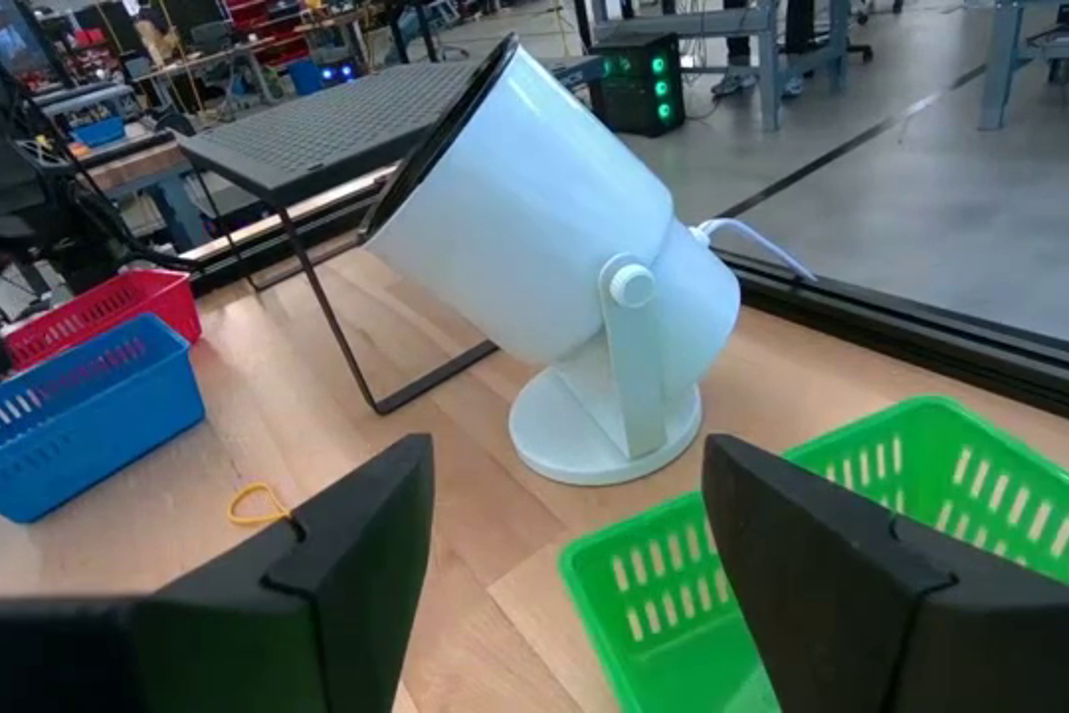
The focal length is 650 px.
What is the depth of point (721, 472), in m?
0.099
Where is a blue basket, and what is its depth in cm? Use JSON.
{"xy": [40, 436], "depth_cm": 38.1}
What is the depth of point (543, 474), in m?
0.328
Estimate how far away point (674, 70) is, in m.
3.152
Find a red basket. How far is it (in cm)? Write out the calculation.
Position in the image: (54, 333)
Edge pixels: (14, 330), (192, 301)
Span in pixels = √((192 − 14)² + (330 − 301)²) = 180 px
Real span ≈ 15.2 cm
Depth = focal length × real span / span in pixels = 650 × 15.2 / 180 = 54.9 cm
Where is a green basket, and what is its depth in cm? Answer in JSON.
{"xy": [921, 456], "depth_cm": 23.5}
